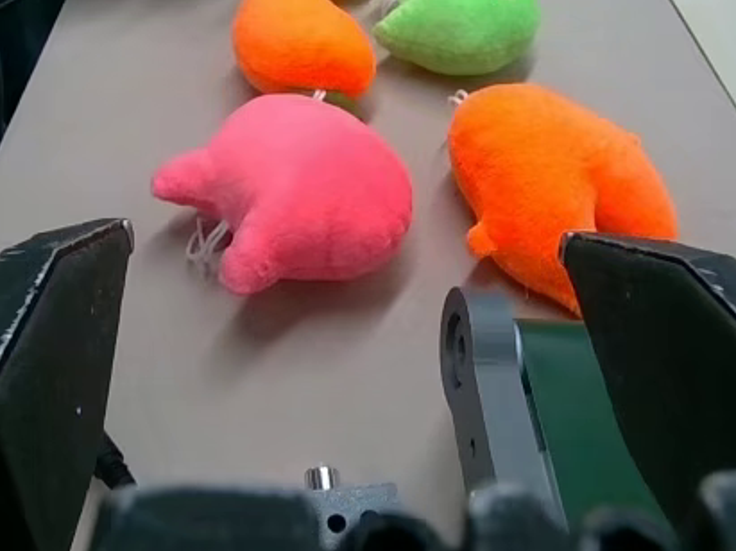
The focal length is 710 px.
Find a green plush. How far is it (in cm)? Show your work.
Location: (464, 16)
Opposite edges: (394, 8), (538, 8)
Span in pixels = 538 − 394 = 144 px
Real span ≈ 8.1 cm
Depth = focal length × real span / span in pixels = 710 × 8.1 / 144 = 39.9 cm
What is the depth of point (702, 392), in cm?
7.2
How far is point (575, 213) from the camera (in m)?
0.28
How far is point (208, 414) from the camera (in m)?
0.27
